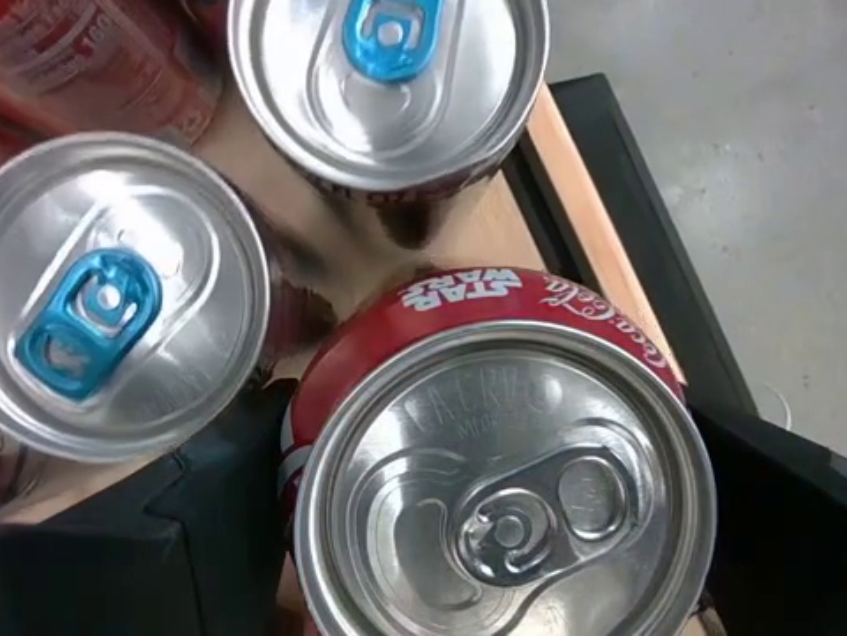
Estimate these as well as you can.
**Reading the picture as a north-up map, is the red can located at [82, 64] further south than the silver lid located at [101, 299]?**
no

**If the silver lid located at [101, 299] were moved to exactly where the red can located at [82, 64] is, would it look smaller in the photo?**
yes

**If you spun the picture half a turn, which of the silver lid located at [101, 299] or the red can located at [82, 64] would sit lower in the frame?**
the red can

